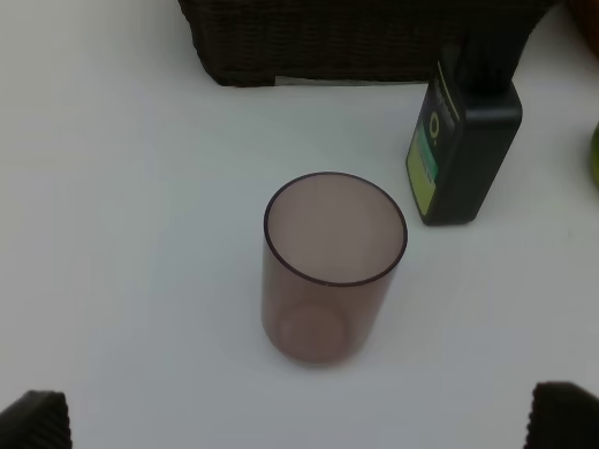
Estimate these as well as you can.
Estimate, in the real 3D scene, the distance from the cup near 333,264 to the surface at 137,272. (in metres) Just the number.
0.125

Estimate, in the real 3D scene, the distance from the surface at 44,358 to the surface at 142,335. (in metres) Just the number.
0.055

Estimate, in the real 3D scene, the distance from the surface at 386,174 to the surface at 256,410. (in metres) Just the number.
0.208

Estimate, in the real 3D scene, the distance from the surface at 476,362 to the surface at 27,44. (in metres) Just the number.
0.427

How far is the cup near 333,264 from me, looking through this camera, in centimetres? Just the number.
40.2

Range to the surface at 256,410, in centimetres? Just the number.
38.1

